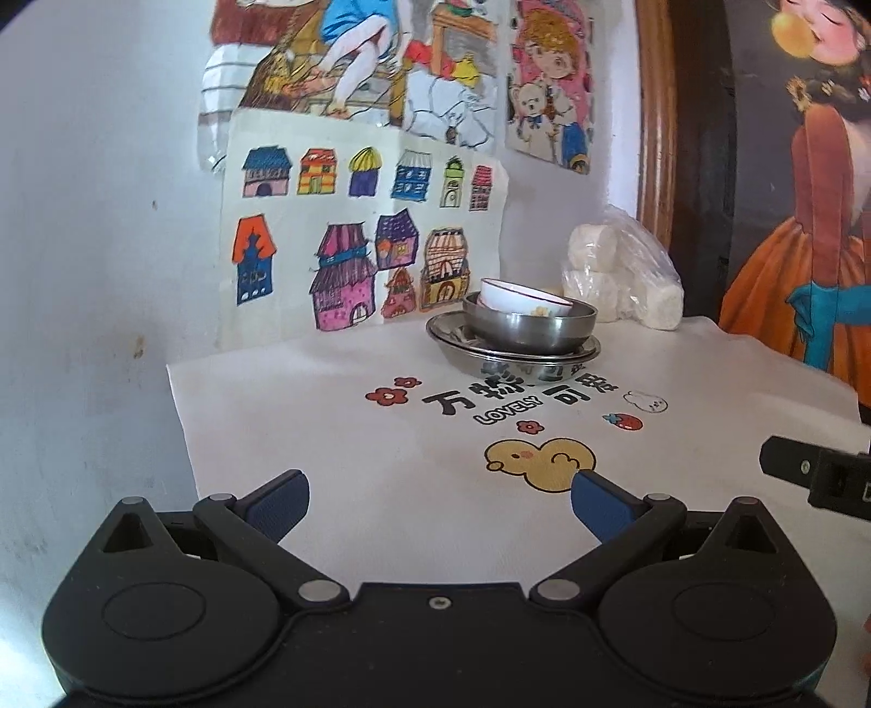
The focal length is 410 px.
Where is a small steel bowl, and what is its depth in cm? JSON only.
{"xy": [512, 333], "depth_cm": 33.5}
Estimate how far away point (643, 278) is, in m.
0.551
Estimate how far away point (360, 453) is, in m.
0.238
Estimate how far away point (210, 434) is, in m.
0.241
